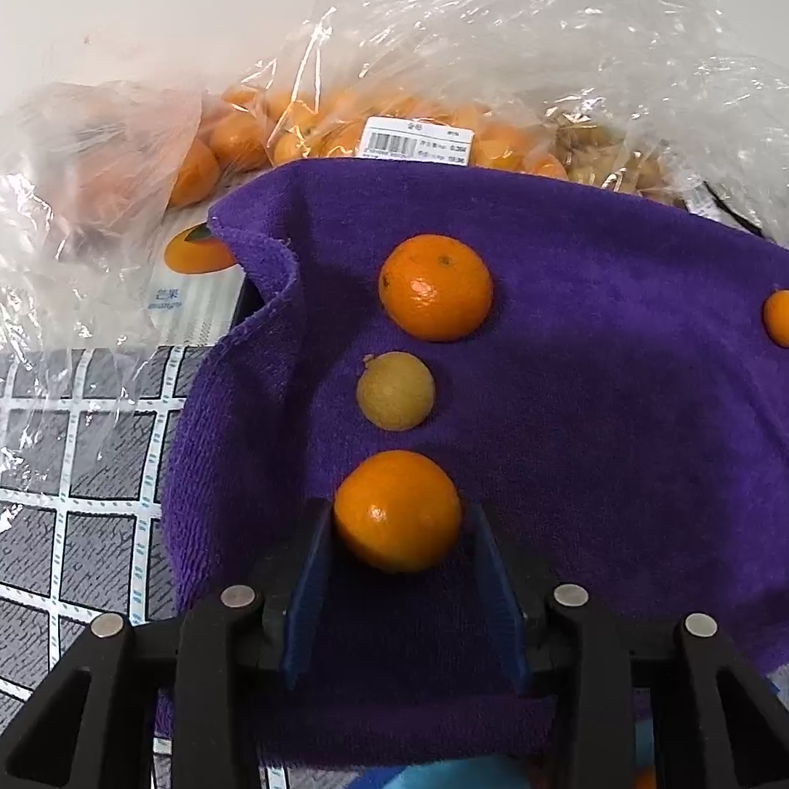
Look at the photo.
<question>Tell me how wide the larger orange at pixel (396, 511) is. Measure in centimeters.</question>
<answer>~3.2 cm</answer>
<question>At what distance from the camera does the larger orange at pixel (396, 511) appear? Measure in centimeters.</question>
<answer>~10.7 cm</answer>
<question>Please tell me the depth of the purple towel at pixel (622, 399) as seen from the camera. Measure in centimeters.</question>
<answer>~16.3 cm</answer>
